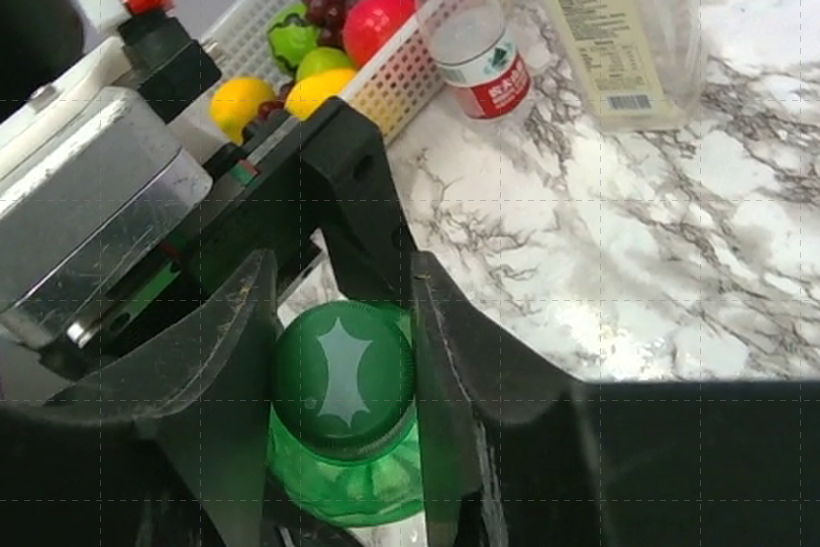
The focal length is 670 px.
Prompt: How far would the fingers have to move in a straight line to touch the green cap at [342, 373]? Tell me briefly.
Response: About 3.0 centimeters from the green cap at [342, 373].

